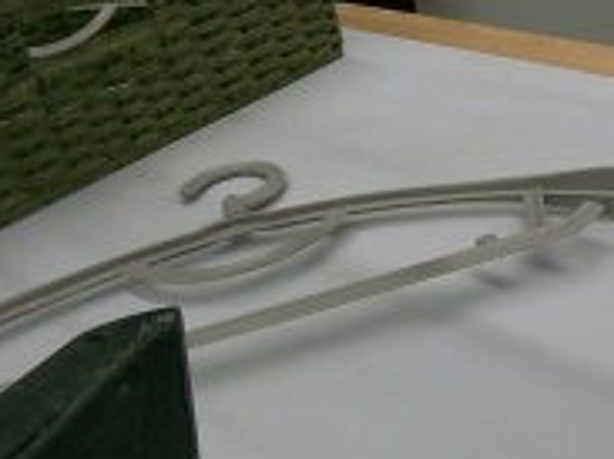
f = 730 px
How far into the scene is pixel (142, 333), counting from the camera?
0.087 metres.
what is distance of the basket at (38, 88) to the camera
0.479 metres.
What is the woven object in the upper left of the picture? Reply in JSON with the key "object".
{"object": "green woven basket"}
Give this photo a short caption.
Clothes hanger on a white surface
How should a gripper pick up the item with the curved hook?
Grip it gently along its long top bar, keeping the hook clear so it doesn't snag on anything.
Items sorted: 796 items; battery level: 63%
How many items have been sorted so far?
796 items
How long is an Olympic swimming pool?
An Olympic swimming pool is 50 metres long.
